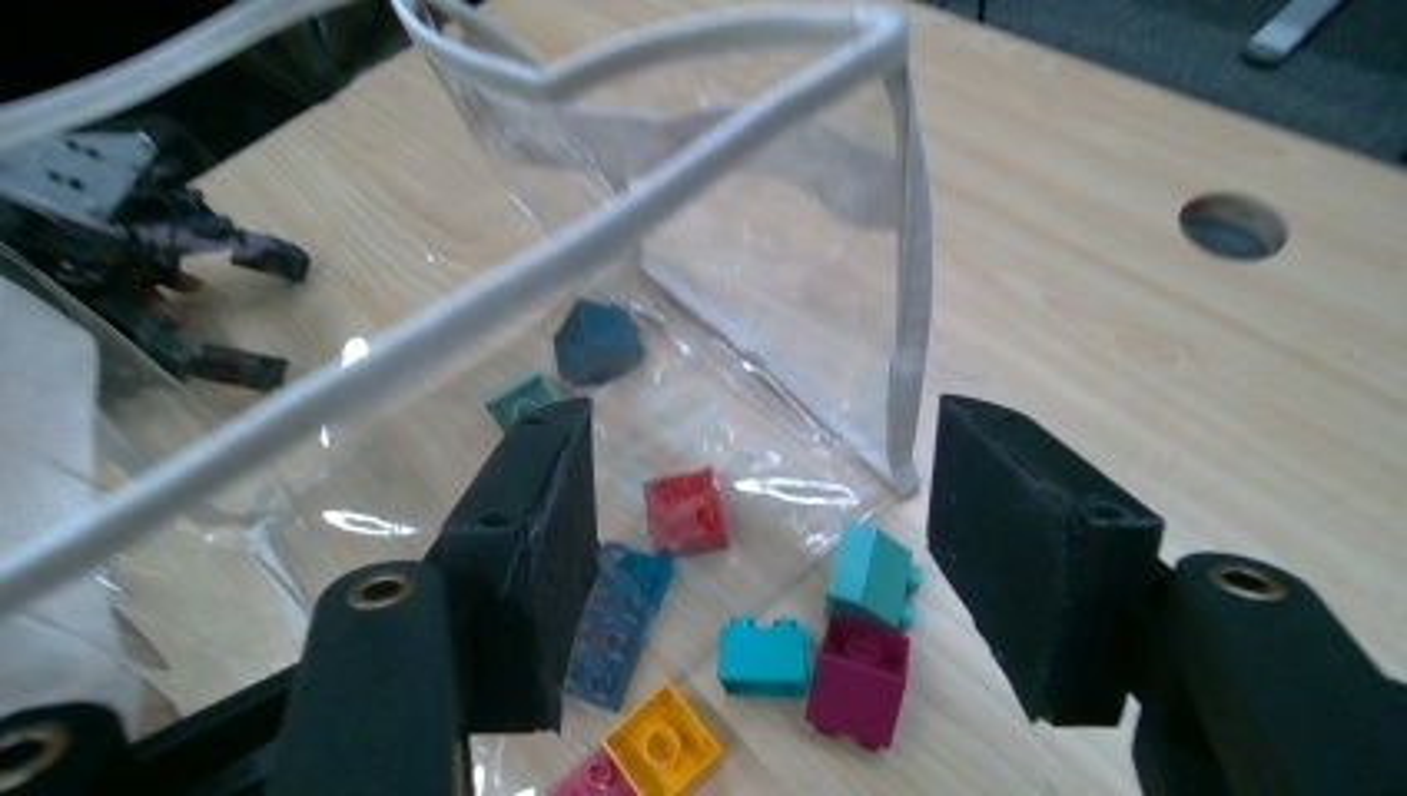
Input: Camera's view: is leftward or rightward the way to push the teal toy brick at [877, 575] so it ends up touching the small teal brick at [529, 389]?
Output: leftward
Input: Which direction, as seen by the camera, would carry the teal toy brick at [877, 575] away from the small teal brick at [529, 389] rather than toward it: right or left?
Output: right
